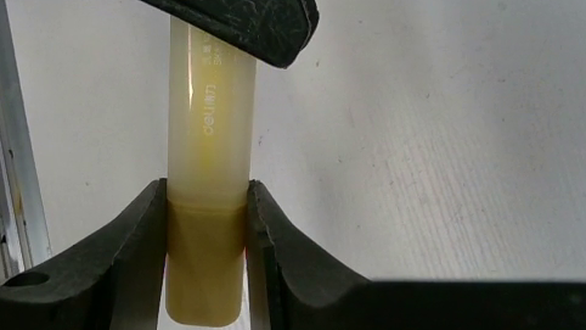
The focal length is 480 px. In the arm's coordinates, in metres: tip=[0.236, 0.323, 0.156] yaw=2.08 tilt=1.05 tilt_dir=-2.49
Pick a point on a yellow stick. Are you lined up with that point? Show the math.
Yellow stick: at (208, 115)
Going straight down, the gripper lands at: (208, 192)
Error right in the picture ≈ 0.007 m
Error up in the picture ≈ 0.019 m
Picture right, in the arm's axes = (cos(yaw), sin(yaw)) = (cos(2.08), sin(2.08)) = (-0.487, 0.873)
Picture up, in the arm's axes = (-sin(yaw), cos(yaw)) = (-0.873, -0.487)
Move = error right × picture right + error up × picture up = 0.007 × (-0.487, 0.873) + 0.019 × (-0.873, -0.487) = (-0.020, -0.003) m
Target = tip + move = (0.236, 0.323) + (-0.020, -0.003) = (0.216, 0.320) m
Distance to move = √((-0.020)² + (-0.003)²) = 0.02022 m
Lined up (within 0.02 m)? 0.02022 ≥ 0.02, so no
